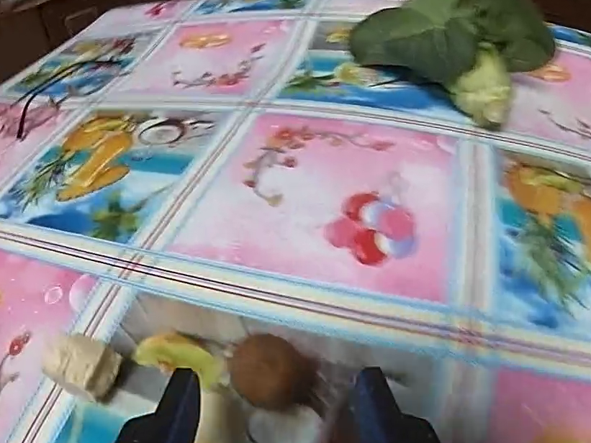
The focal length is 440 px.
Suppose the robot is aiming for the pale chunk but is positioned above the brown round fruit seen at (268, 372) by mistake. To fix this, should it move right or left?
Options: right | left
left

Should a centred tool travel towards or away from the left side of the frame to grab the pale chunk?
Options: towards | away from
towards

